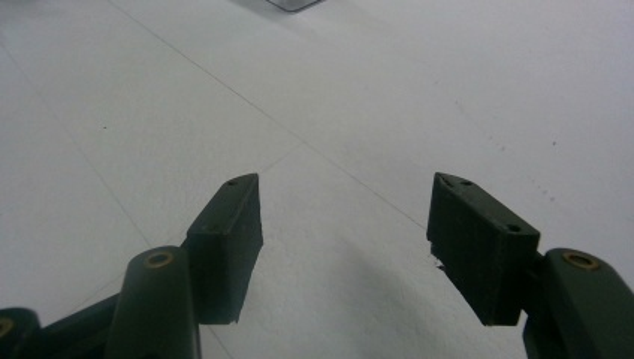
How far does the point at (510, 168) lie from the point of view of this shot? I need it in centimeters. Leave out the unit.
16.9
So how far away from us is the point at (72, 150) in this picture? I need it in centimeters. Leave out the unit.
18.6
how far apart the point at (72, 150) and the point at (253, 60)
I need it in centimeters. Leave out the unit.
12.7
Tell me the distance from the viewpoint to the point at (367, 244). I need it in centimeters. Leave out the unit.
14.6
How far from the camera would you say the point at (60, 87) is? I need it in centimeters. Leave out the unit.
22.3
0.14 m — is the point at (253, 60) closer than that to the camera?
No.
